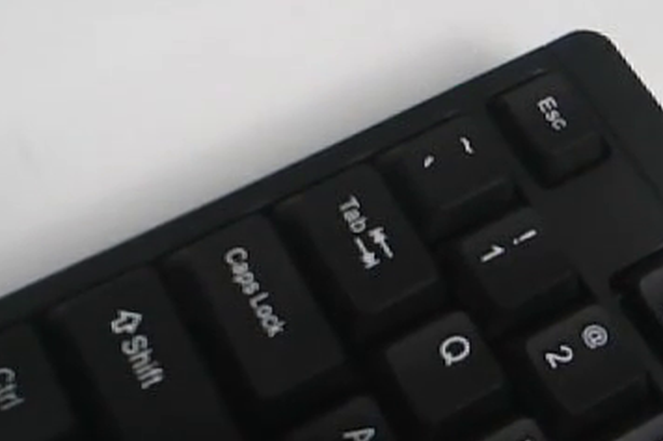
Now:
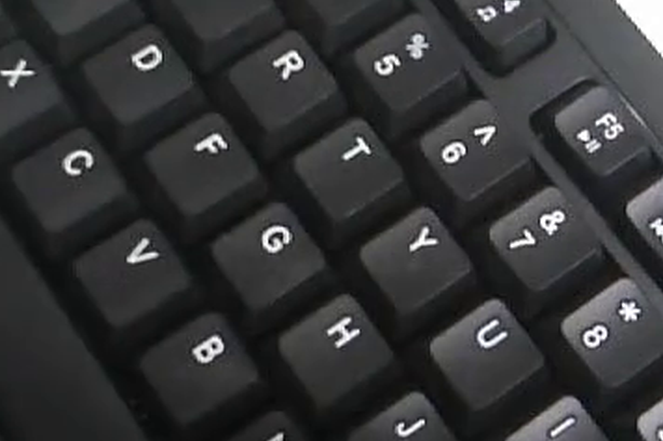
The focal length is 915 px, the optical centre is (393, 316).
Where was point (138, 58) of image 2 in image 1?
out of view
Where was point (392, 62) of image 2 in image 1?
out of view
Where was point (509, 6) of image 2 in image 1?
out of view
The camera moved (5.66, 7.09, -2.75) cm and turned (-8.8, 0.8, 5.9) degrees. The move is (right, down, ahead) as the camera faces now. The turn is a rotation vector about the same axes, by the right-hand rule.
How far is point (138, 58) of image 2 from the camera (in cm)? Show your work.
In image 1: out of view, so can't triangulate
Depth ≈ 15.4 cm
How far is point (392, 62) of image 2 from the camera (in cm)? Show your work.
In image 1: out of view, so can't triangulate
Depth ≈ 15.5 cm
